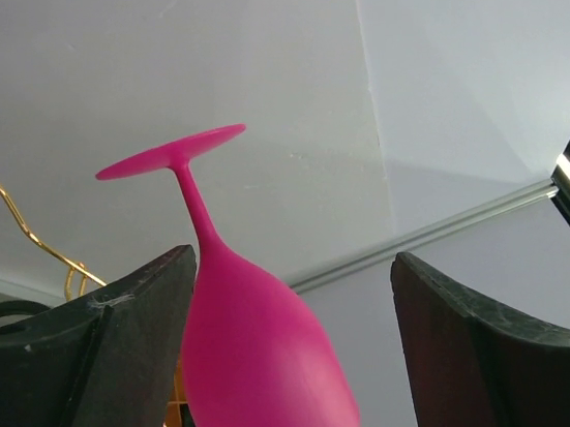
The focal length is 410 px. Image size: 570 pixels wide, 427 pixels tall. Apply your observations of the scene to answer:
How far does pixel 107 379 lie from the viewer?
8.1 centimetres

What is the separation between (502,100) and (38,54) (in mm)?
574

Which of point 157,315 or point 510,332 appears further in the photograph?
point 157,315

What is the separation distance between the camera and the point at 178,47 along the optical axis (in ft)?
1.21

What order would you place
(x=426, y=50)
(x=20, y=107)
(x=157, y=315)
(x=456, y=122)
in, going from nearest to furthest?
(x=157, y=315), (x=20, y=107), (x=426, y=50), (x=456, y=122)

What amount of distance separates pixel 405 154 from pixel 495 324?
57.5 centimetres

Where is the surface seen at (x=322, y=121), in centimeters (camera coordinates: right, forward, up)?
(4.7, 51.1, 11.6)

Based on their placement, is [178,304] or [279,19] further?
[279,19]

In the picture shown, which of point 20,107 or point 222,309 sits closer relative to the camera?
point 222,309

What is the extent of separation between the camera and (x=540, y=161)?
78.3cm

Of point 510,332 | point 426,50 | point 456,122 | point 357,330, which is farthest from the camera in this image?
point 357,330

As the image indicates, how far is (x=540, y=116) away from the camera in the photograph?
64.0 centimetres

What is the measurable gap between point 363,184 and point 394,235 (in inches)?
10.41

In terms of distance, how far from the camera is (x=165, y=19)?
344mm

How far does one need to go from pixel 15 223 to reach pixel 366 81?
46.5 cm

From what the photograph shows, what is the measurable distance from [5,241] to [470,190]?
78.9 cm

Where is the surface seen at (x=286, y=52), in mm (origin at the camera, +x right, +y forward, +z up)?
(1, 408, 163)

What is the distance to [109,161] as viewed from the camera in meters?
0.47

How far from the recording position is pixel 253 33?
380 mm

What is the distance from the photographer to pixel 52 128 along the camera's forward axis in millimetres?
405

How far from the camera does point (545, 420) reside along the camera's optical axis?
0.06 m

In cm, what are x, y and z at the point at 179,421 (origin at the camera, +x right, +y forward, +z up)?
(-20.1, 77.6, -39.6)

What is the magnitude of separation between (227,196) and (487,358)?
533mm
